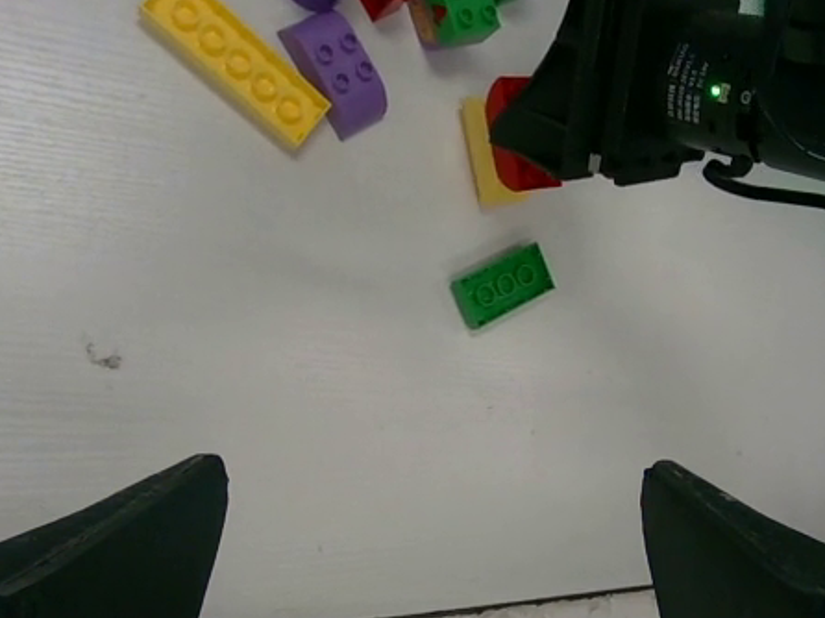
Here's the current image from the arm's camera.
Measured against the claw, the red lego near (518, 174) lies right.
The approach-axis offset between the TCP and the red lego near (518, 174) is 11 inches.
Laterally, the yellow lego near (197, 26) lies away from the gripper tips by 5 inches to the left.
